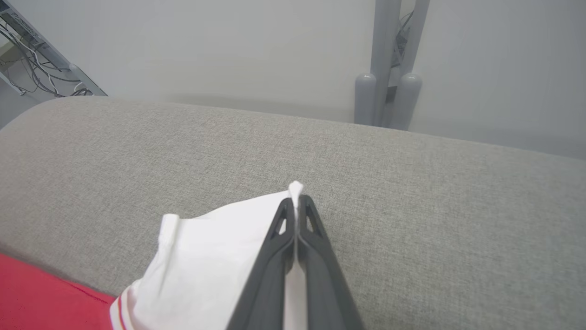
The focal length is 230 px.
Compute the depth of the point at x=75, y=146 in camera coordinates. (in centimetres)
27.7cm
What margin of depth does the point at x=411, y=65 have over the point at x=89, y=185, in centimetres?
12.4cm
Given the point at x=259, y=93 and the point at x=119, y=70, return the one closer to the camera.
The point at x=259, y=93
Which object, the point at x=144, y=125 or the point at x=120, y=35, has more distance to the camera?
The point at x=120, y=35
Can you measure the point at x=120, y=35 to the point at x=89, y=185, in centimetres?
48.4cm
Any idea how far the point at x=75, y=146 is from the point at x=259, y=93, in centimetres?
33.8cm
